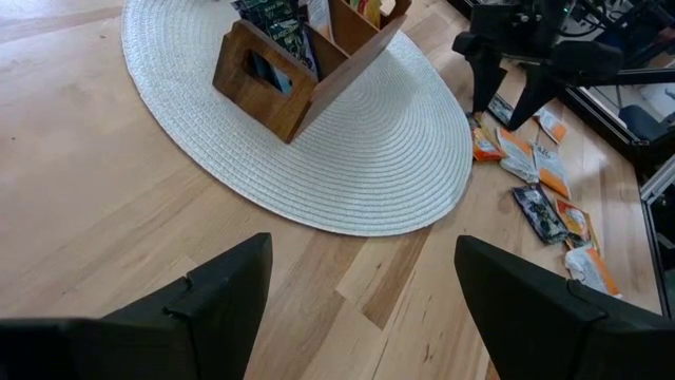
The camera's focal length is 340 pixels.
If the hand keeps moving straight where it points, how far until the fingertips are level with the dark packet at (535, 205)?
approx. 11.1 inches
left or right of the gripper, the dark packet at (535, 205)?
right
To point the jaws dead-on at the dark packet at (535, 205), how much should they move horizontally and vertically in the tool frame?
right 8.8 inches / down 3.8 inches
